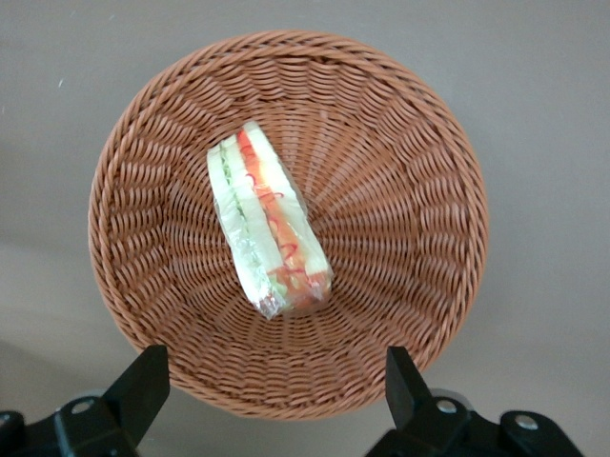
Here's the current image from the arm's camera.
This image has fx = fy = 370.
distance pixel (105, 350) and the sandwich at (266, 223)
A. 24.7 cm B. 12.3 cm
A
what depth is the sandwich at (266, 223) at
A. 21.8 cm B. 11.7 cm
A
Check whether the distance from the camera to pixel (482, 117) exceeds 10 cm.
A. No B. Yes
B
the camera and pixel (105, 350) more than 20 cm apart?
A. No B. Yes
B
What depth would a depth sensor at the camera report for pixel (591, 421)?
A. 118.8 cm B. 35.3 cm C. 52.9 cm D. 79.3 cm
B
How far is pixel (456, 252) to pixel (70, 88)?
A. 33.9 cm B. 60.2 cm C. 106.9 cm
A
